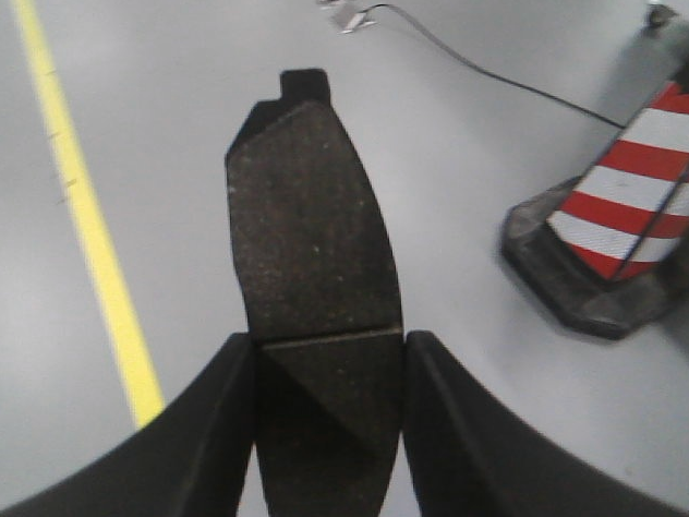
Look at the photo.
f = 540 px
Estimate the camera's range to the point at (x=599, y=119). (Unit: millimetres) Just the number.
1563

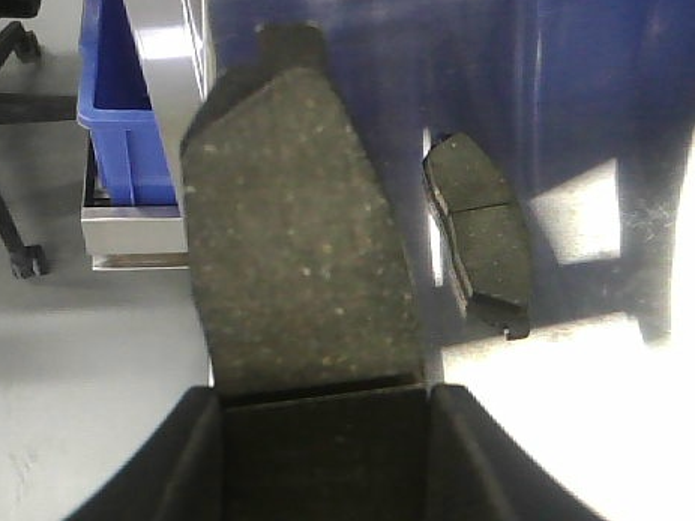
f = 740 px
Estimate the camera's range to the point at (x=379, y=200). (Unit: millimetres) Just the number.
120

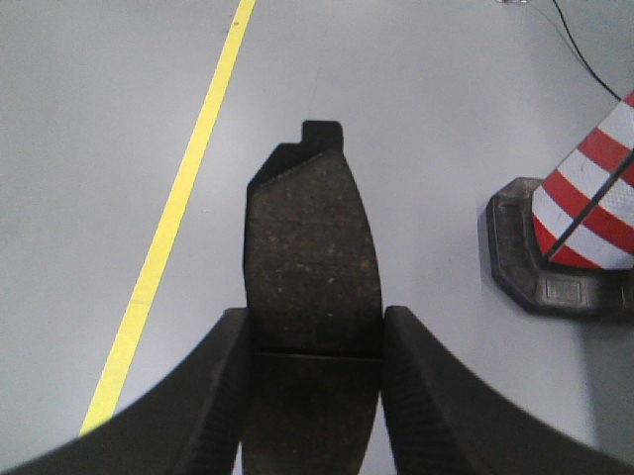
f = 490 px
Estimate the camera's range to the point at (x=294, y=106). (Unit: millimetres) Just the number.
1551

